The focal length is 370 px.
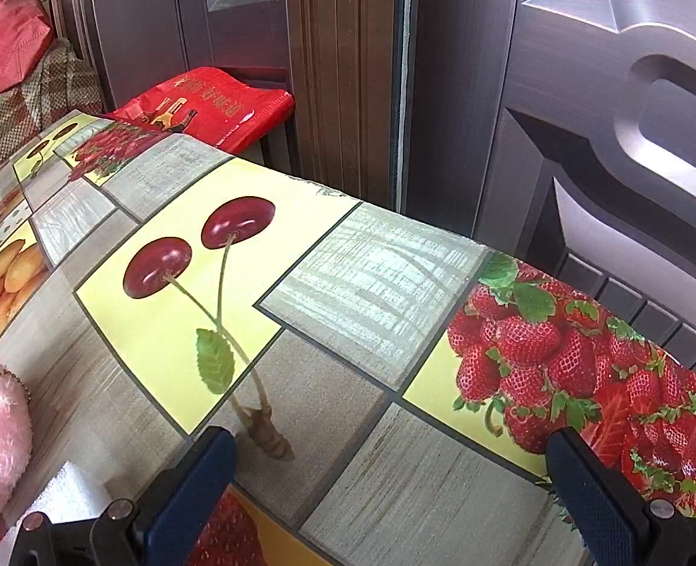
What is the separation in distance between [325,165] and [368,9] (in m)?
0.175

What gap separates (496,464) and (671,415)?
0.075 metres

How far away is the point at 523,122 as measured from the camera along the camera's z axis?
328 millimetres

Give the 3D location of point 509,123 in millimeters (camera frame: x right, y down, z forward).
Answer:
(164, -174, 338)

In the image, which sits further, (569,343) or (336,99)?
(336,99)

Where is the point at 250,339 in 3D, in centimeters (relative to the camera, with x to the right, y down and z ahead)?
(-3.6, 2.0, 13.0)

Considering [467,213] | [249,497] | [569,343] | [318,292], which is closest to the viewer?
[249,497]

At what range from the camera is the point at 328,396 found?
0.372 ft

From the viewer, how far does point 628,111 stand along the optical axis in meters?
0.242

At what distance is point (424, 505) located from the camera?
8.8 cm

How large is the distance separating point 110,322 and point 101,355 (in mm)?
17

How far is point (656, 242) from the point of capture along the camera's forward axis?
0.287 meters

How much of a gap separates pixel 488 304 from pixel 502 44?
30.7cm

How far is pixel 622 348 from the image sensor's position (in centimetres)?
10.9

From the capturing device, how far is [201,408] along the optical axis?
0.114 meters

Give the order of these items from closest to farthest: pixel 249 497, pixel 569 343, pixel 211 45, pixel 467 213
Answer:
pixel 249 497 < pixel 569 343 < pixel 467 213 < pixel 211 45

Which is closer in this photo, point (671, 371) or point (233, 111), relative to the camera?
point (671, 371)

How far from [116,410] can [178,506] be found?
0.222 ft

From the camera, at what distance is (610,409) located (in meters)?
0.097

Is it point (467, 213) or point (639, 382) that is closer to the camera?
point (639, 382)

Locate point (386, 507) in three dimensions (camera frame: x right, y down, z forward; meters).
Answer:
(0.010, 0.062, 0.089)

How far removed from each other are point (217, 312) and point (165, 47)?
72.7 cm

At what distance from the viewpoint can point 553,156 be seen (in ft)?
1.077
